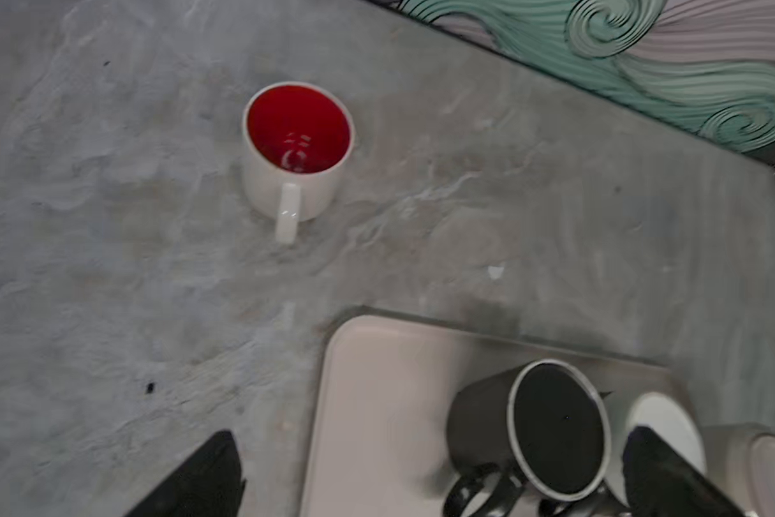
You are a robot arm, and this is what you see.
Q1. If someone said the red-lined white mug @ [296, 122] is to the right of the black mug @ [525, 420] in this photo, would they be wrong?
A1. Yes.

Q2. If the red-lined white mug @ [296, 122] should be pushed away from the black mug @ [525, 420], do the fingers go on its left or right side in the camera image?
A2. Right.

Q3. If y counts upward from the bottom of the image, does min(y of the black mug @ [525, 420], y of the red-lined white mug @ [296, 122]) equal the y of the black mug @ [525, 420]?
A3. Yes.

